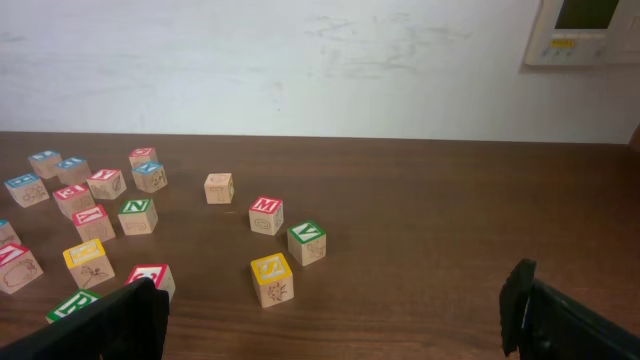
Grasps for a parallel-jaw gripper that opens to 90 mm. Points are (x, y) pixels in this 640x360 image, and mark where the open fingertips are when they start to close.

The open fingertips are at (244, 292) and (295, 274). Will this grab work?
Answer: Yes

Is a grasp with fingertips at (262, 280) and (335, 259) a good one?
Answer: No

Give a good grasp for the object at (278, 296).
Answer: [[244, 296], [298, 278]]

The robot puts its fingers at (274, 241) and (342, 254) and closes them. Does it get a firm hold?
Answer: Yes

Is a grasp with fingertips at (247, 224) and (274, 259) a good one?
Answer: No

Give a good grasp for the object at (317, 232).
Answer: [[281, 263], [329, 236]]

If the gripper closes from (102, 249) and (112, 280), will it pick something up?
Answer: Yes

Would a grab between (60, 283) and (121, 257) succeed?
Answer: Yes

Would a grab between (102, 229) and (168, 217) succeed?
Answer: No

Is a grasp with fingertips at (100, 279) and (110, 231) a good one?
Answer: No

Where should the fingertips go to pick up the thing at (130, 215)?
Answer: [[136, 239], [158, 208]]

